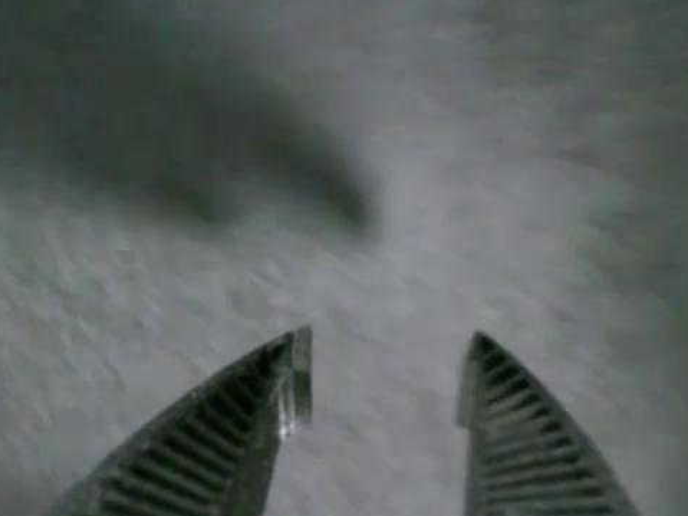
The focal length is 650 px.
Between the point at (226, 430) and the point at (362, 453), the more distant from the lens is the point at (362, 453).
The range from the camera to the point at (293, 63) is 13.7 centimetres.
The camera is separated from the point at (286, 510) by 17.7 centimetres.
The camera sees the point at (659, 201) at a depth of 14.6 centimetres.
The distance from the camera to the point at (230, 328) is 15.8 centimetres.
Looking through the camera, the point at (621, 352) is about 15.9 centimetres away.
